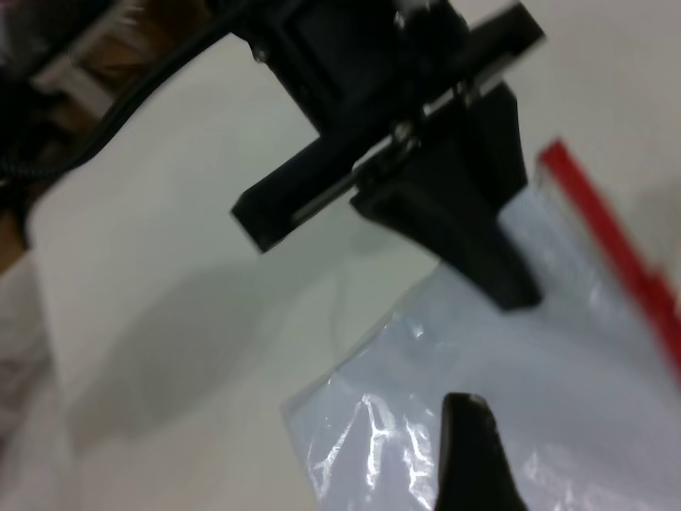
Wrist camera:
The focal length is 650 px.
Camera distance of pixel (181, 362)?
about 49.0 cm
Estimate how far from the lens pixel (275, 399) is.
about 42.6 cm
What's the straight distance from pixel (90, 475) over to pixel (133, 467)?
about 4.3 cm
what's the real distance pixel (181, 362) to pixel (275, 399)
about 10.0 cm
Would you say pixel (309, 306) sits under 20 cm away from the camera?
no
